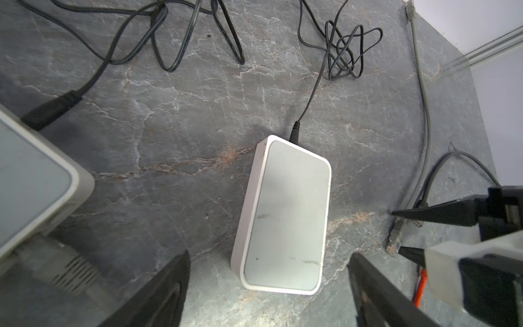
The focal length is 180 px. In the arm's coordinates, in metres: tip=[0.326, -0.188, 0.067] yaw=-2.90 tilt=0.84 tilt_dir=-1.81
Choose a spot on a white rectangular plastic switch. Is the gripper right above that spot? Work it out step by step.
White rectangular plastic switch: pixel (276, 259)
Spot straight below the gripper: (238, 254)
Gap right in the image ≈ 0.028 m
Gap up in the image ≈ -0.005 m
Image right, in the arm's axes = (cos(yaw), sin(yaw)) = (cos(-2.90), sin(-2.90)) = (-0.971, -0.239)
Image up, in the arm's axes = (-sin(yaw), cos(yaw)) = (0.239, -0.971)
Move = gap right · image right + gap up · image up = 0.028 · (-0.971, -0.239) + (-0.005) · (0.239, -0.971) = (-0.028, -0.002) m
Goal = tip + move = (0.326, -0.188) + (-0.028, -0.002) = (0.298, -0.190) m
Distance to move = √((-0.028)² + (-0.002)²) = 0.028 m
Lined up (within 0.02 m)? 0.028 ≥ 0.02, so no
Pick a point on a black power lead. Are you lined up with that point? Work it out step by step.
Black power lead: pixel (51, 107)
Spot straight below the gripper: (238, 254)
Gap right in the image ≈ -0.108 m
Gap up in the image ≈ 0.077 m
Image right, in the arm's axes = (cos(yaw), sin(yaw)) = (cos(-2.90), sin(-2.90)) = (-0.971, -0.239)
Image up, in the arm's axes = (-sin(yaw), cos(yaw)) = (0.239, -0.971)
Move = gap right · image right + gap up · image up = -0.108 · (-0.971, -0.239) + 0.077 · (0.239, -0.971) = (0.123, -0.049) m
Goal = tip + move = (0.326, -0.188) + (0.123, -0.049) = (0.449, -0.237) m
Distance to move = √(0.123² + (-0.049)²) = 0.132 m
Lined up (within 0.02 m)? 0.132 ≥ 0.02, so no
